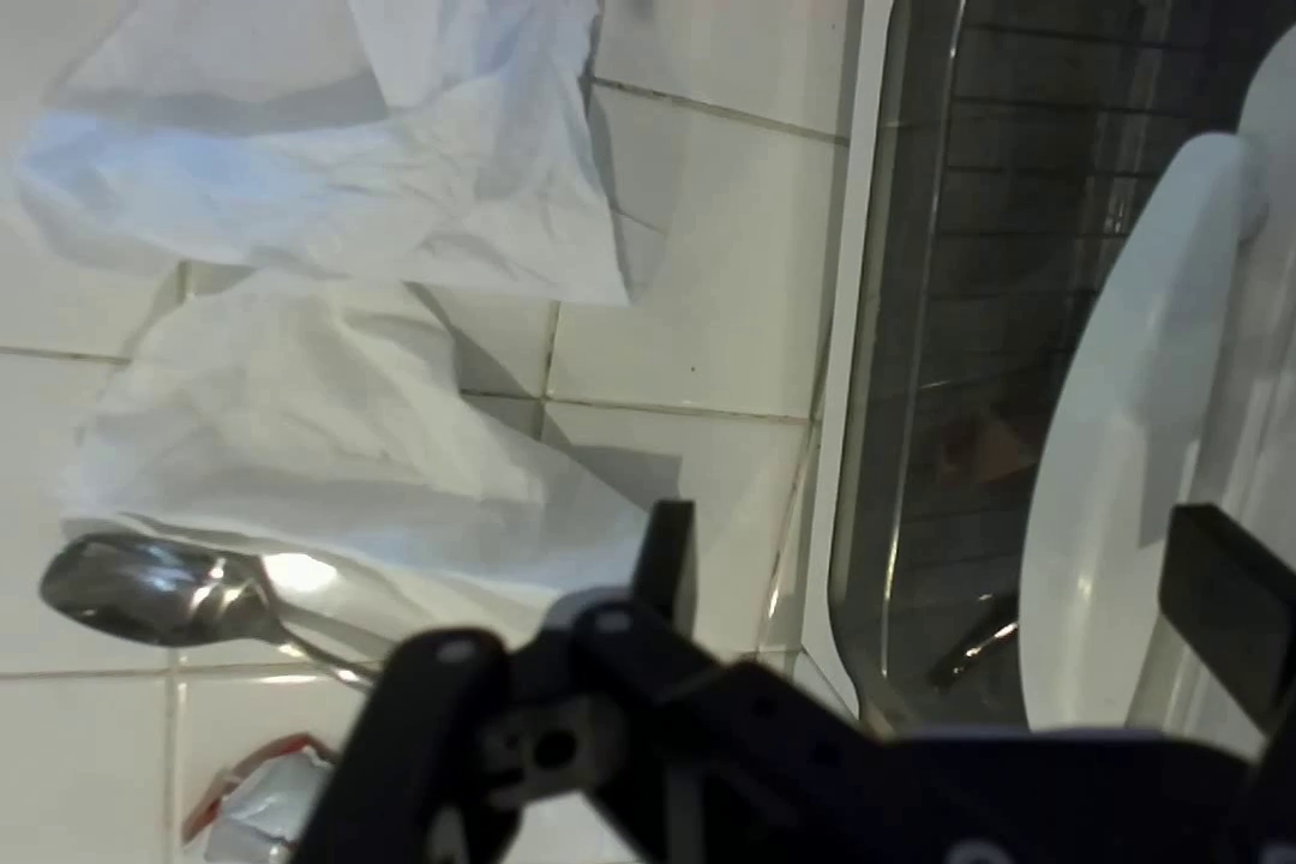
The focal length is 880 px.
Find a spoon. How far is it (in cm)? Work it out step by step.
Position in the image: (162, 592)
Endpoints: (205, 645), (225, 552)
Size in the image = sqrt((225 - 205)**2 + (645 - 552)**2) = 95 px
Physical size ~ 3.1 cm
Depth = focal length * physical size / size in the image = 880 * 3.1 / 95 = 28.7 cm
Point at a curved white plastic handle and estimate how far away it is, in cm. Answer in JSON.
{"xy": [1111, 484], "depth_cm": 15.8}
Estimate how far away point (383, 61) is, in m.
0.251
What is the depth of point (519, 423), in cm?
32.2
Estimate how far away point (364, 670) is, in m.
0.328
